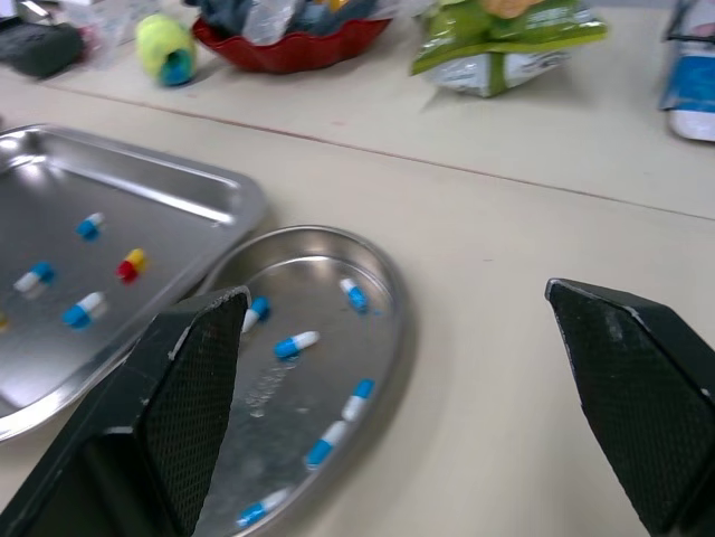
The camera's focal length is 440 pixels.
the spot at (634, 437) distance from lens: 7cm
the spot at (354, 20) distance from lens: 43cm
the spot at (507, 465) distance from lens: 16cm
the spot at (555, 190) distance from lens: 28cm
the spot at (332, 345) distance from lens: 22cm
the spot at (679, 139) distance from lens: 31cm
